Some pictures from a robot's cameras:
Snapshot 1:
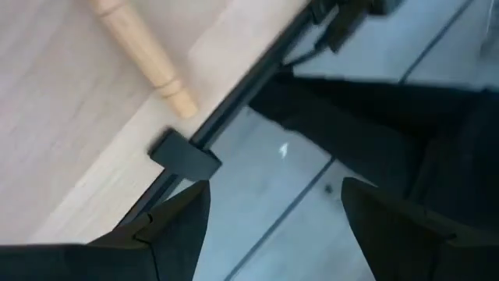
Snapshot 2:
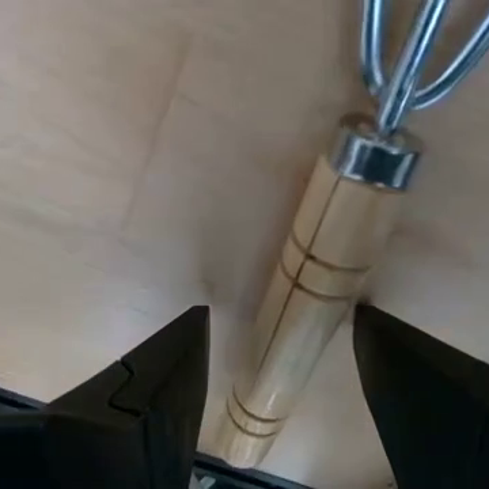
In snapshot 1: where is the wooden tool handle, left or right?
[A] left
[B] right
A
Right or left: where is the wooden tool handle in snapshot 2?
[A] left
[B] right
B
